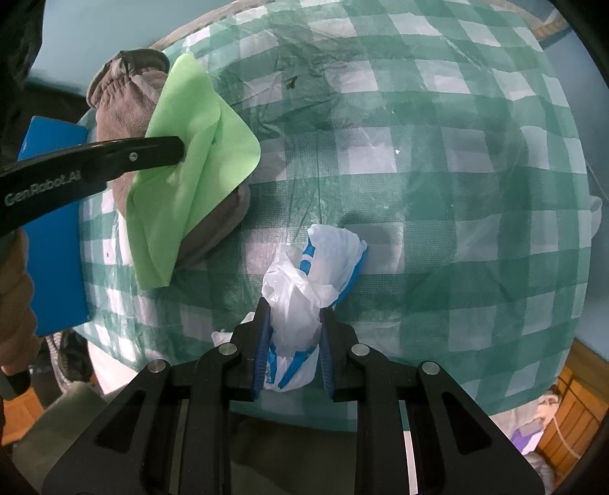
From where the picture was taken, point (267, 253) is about 15.3 cm away.
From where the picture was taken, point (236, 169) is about 12.8 cm away.
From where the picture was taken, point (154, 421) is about 4.2 cm away.
